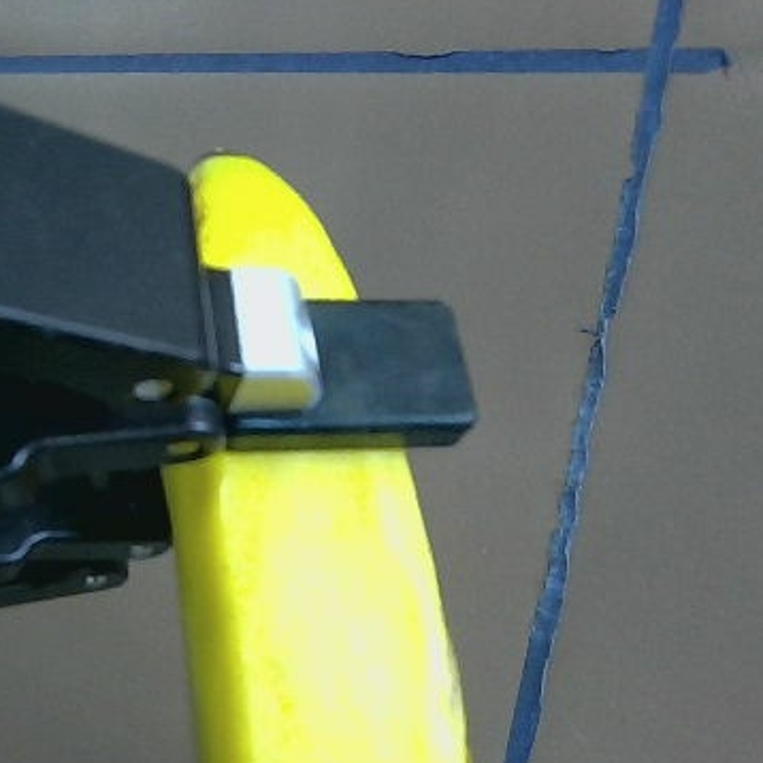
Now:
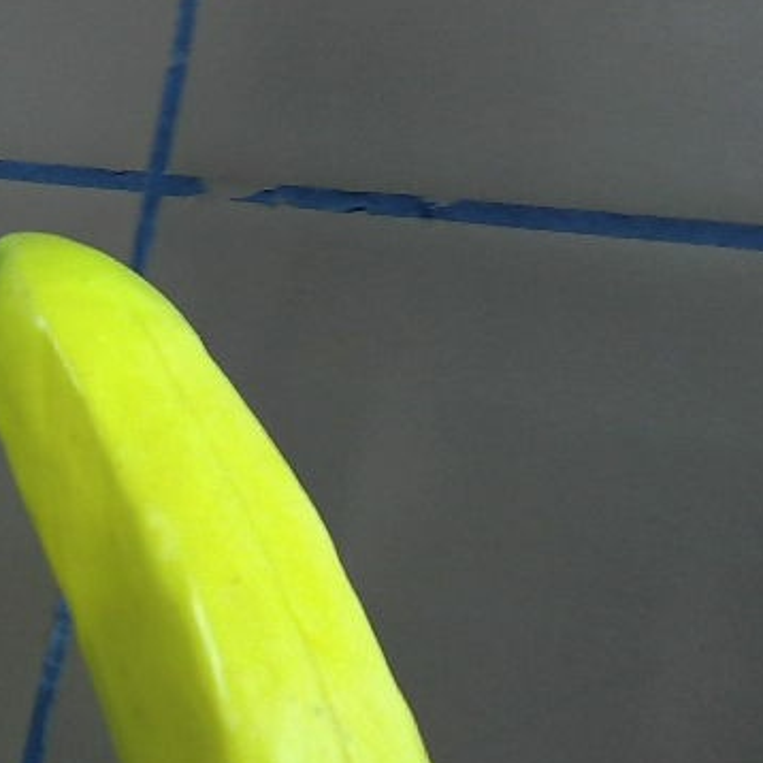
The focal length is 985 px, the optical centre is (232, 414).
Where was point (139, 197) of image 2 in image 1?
[639, 78]
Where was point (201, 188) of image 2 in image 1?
[724, 61]
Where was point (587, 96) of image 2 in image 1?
out of view
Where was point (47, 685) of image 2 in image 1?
[543, 639]
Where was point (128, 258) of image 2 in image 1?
[628, 151]
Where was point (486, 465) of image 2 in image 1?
out of view
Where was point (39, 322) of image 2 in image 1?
moved
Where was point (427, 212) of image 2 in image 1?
out of view
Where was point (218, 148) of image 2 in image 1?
[745, 11]
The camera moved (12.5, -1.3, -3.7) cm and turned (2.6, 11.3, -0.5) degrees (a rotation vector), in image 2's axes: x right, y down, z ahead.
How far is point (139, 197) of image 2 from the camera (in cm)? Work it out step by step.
Same point in image 1: (639, 78)
Lens distortion: small
Corrected for the turn = (639, 78) rotated by (-2.6, -11.3, 0.5) degrees = (425, 148)
Shift in x = 425 - 139 = 286 px
Pixels from centre = 425 - 232 = 193 px
Depth = (focal length × move right - pixels from centre × move ahead) / shift = (985 × 12.5 - 193 × (-3.7)) / 286 = (12312.5 - (-714.1)) / 286 = 13026.6 / 286 = 45.5 cm
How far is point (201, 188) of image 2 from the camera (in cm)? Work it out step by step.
Same point in image 1: (724, 61)
Lens distortion: small
Corrected for the turn = (724, 61) rotated by (-2.6, -11.3, 0.5) degrees = (498, 137)
Shift in x = 498 - 201 = 297 px
Pixels from centre = 498 - 232 = 266 px
Depth = (focal length × move right - pixels from centre × move ahead) / shift = (985 × 12.5 - 266 × (-3.7)) / 297 = (12312.5 - (-984.2)) / 297 = 13296.7 / 297 = 44.8 cm
